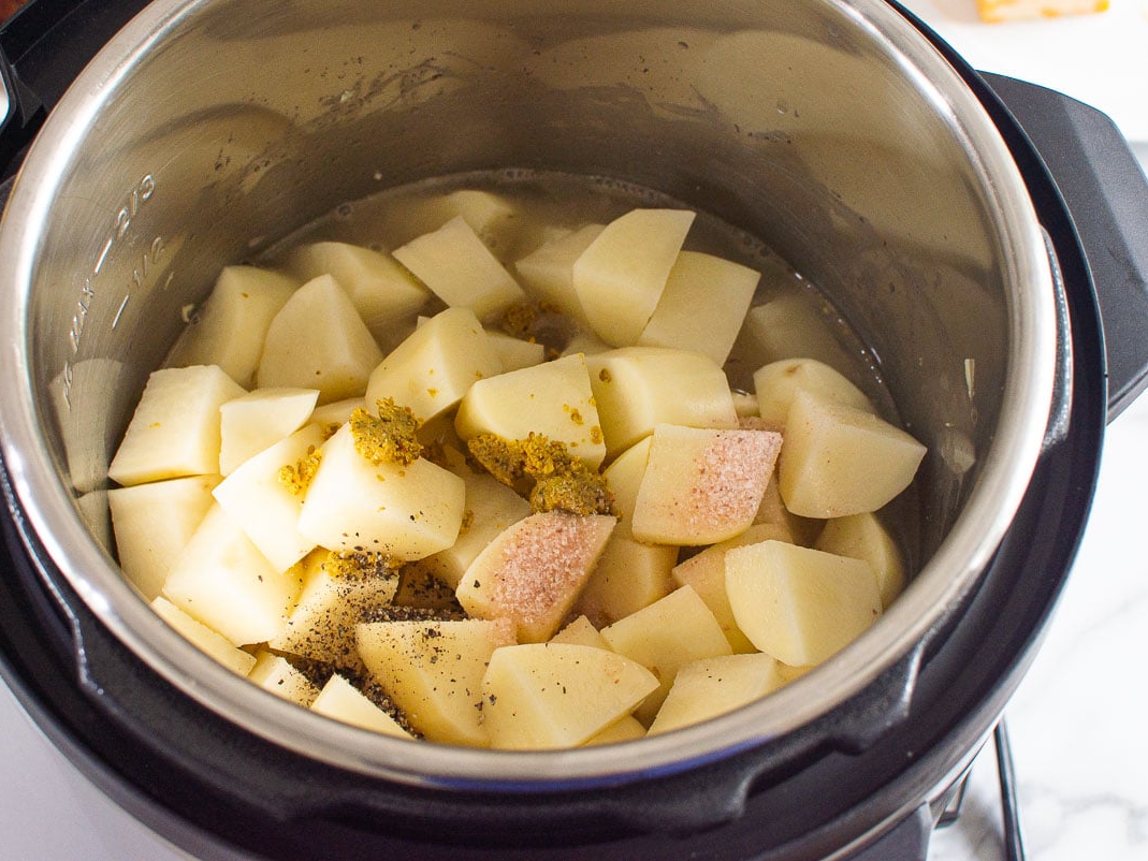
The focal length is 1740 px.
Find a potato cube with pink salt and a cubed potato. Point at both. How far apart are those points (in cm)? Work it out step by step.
Potato cube with pink salt: pixel (535, 571), depth ≈ 41.7 cm
Cubed potato: pixel (557, 695), depth ≈ 39.0 cm
Gap across the image ≈ 2.6 cm
Depth gap = 41.7 - 39.0 = 2.7 cm
Distance = √(gap across the image² + depth gap²) = √(2.6² + 2.7²) = 3.7 cm
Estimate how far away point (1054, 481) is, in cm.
38.9
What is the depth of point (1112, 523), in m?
0.57
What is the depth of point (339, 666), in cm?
41.9
